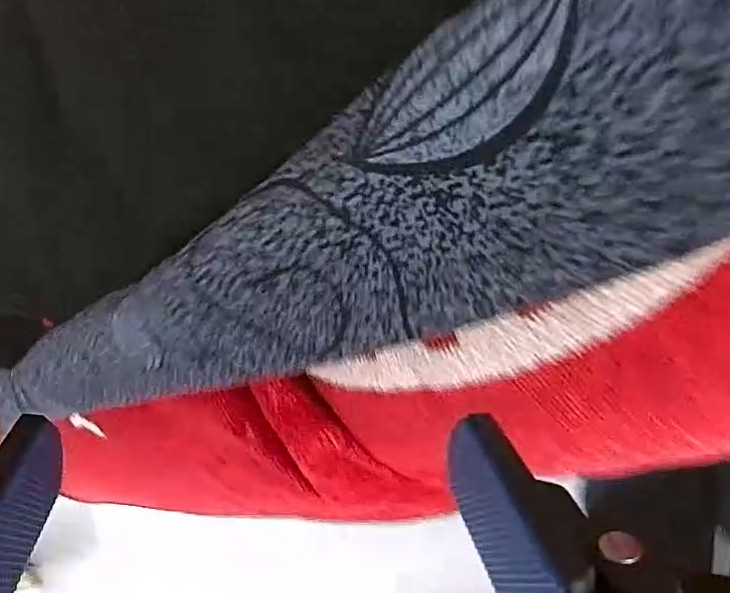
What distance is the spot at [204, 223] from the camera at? Around 11.8 centimetres.
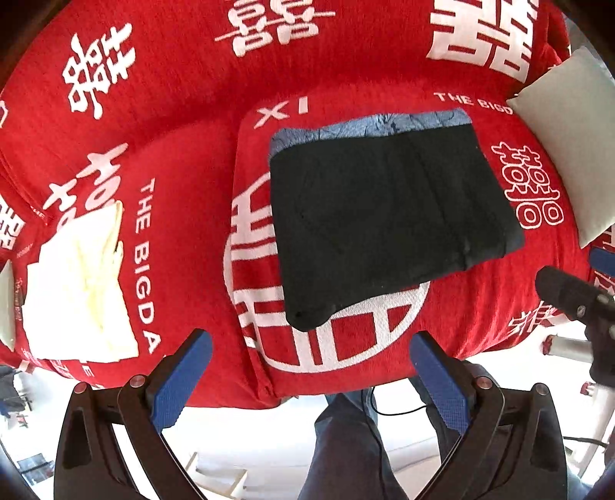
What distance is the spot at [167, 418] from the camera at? Around 6.2 centimetres.
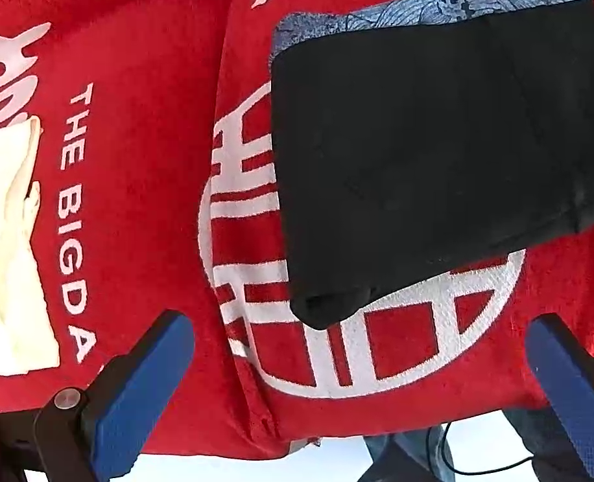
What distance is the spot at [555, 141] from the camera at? Around 19.8 centimetres.
